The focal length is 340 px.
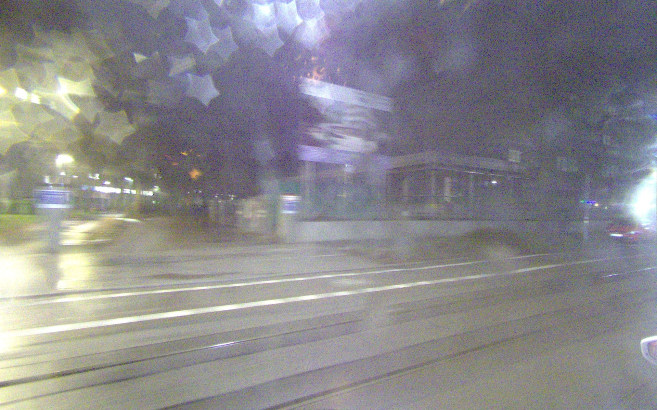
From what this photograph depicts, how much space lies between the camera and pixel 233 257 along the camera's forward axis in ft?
32.5

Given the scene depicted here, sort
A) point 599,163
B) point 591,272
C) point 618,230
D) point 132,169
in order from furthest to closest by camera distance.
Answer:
point 132,169, point 599,163, point 618,230, point 591,272

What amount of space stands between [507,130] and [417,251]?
26.4 feet

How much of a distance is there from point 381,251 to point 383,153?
23.1 ft

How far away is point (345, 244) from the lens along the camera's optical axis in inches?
506

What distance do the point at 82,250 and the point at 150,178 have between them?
34.6 meters

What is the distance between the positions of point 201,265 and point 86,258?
3.02 meters

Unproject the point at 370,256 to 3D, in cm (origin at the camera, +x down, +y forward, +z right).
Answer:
(151, 1080, 126)

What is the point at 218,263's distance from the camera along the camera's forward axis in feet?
29.5

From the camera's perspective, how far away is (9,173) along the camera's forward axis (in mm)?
50333

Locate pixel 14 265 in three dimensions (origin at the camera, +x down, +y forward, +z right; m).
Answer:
(1.27, 7.68, -7.22)

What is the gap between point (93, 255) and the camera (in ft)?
30.6

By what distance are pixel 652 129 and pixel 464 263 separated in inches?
901

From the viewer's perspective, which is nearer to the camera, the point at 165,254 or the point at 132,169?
the point at 165,254

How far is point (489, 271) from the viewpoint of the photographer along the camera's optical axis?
837 centimetres

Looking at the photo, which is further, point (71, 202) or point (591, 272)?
point (71, 202)

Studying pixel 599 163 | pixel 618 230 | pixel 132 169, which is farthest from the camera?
pixel 132 169

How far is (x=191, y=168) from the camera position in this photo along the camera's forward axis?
47731 millimetres

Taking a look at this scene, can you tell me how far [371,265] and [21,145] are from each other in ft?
216

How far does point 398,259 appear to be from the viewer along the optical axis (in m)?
10.8

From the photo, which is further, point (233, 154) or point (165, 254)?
point (233, 154)

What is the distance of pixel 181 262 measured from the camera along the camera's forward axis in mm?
8991

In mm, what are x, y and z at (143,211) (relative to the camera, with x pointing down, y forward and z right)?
(385, 35584, -19849)
